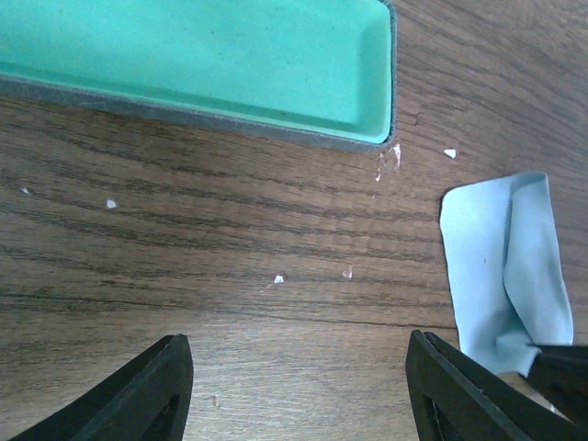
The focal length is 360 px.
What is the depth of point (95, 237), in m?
0.121
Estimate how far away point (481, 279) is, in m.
0.200
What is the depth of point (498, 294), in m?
0.206
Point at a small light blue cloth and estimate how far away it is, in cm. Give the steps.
Position in the image: (511, 303)
Edges: (489, 181), (523, 375)
Apparent size = √((523 − 489)² + (375 − 181)²) = 197 px
Real size ≈ 10.4 cm
Distance from the camera = focal length × real size ÷ apparent size = 360 × 10.4 ÷ 197 = 19.0 cm
